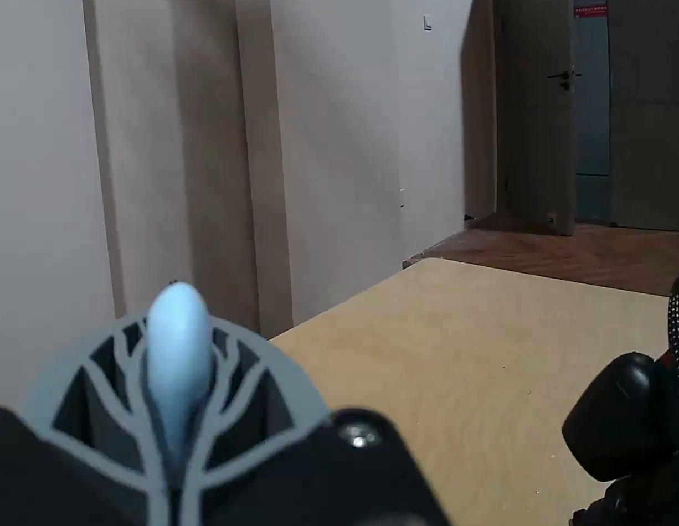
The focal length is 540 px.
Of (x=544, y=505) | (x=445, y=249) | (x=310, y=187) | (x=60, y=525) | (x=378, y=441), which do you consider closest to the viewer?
(x=60, y=525)

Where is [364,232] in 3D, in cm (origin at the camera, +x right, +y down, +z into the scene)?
(12.6, -13.0, 259.6)

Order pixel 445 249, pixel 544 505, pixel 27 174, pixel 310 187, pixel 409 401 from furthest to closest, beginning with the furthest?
pixel 445 249 → pixel 310 187 → pixel 27 174 → pixel 409 401 → pixel 544 505

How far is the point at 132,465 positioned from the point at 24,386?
1538 millimetres

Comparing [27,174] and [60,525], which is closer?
[60,525]

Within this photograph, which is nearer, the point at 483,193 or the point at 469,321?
the point at 469,321

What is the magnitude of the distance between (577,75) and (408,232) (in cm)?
164.4

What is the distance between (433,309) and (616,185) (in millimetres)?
3798

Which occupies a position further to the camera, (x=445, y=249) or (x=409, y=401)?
(x=445, y=249)

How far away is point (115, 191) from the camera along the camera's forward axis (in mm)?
1680

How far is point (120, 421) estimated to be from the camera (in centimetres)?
8.5

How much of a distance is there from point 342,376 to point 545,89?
12.712ft

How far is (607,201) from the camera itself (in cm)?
411.7

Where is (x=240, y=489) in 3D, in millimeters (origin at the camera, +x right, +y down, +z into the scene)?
(-13, 32, 78)

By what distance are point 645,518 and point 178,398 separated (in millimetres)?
154

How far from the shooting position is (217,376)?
103 millimetres

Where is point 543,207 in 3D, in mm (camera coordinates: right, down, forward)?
(1480, -383, 4189)

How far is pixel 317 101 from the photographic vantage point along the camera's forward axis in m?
2.192

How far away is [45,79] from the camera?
4.019 ft

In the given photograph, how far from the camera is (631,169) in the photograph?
392.6 centimetres

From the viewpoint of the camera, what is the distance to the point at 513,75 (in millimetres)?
4097

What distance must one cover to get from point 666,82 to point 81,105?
3.752m

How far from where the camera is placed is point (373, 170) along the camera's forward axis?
259.4 centimetres
